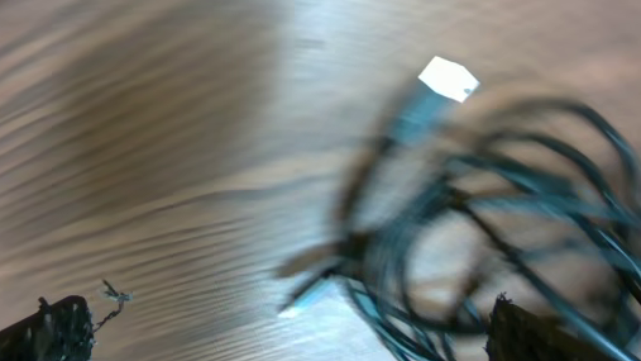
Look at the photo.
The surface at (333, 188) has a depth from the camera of twenty centimetres.
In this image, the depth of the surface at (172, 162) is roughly eighteen centimetres.
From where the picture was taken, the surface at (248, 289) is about twenty-one centimetres away.
